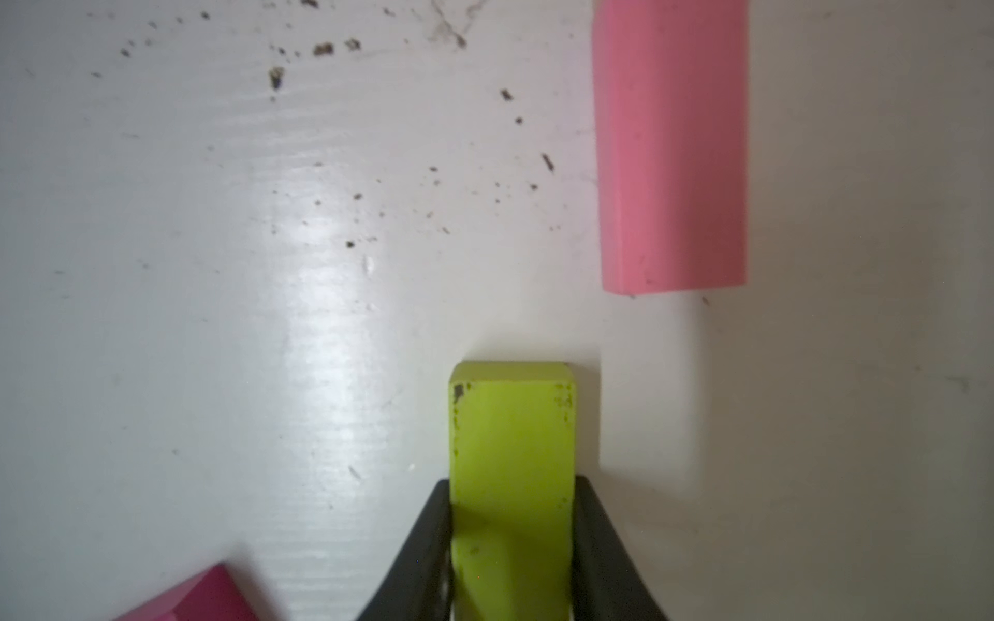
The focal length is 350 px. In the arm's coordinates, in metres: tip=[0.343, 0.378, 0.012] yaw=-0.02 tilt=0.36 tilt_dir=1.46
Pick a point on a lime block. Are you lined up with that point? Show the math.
Lime block: at (512, 430)
Spot straight below the gripper: (504, 504)
Offset right in the picture ≈ 0.001 m
Offset up in the picture ≈ 0.026 m
Picture right, in the arm's axes = (cos(yaw), sin(yaw)) = (cos(-0.02), sin(-0.02)) = (1.000, -0.020)
Picture up, in the arm's axes = (-sin(yaw), cos(yaw)) = (0.020, 1.000)
Move = offset right · picture right + offset up · picture up = 0.001 · (1.000, -0.020) + 0.026 · (0.020, 1.000) = (0.002, 0.026) m
Goal = tip + move = (0.343, 0.378) + (0.002, 0.026) = (0.345, 0.404) m
Length of the move = √(0.002² + 0.026²) = 0.026 m
Lined up (within 0.02 m)? 0.026 ≥ 0.02, so no
